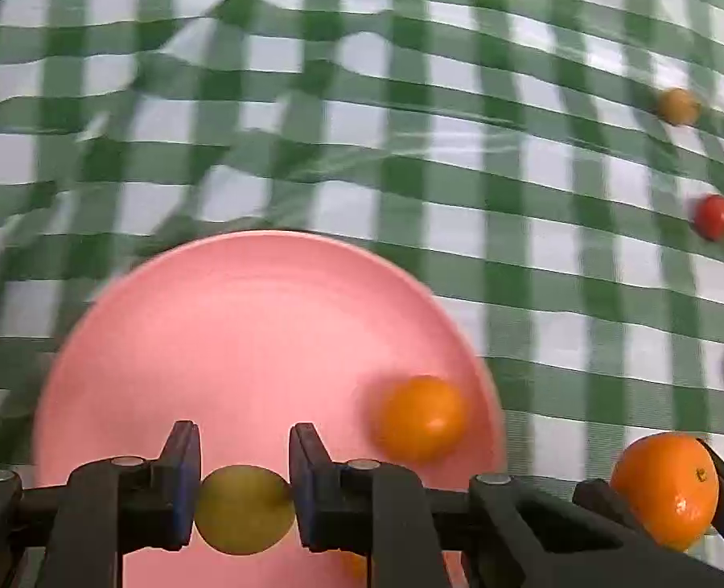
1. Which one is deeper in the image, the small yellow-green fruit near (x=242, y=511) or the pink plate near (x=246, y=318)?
My answer is the pink plate.
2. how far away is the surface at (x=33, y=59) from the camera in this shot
It's 30.9 centimetres away.
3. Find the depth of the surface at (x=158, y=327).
Estimated at 26.0 centimetres.
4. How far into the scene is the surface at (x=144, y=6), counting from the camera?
Looks like 34.2 centimetres.
